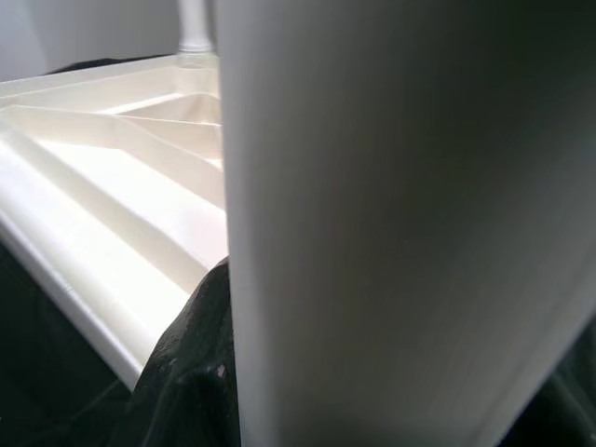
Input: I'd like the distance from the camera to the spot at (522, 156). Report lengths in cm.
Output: The spot at (522, 156) sits about 5.1 centimetres away.
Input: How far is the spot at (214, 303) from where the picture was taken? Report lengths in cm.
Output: 6.8 centimetres, roughly.
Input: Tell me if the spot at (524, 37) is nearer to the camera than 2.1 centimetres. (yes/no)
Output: No
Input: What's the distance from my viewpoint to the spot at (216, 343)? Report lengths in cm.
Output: 6.2 centimetres, roughly.
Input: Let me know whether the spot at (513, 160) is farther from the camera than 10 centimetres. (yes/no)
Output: No
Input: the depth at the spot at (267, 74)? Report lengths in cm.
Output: Maybe 5.4 centimetres.
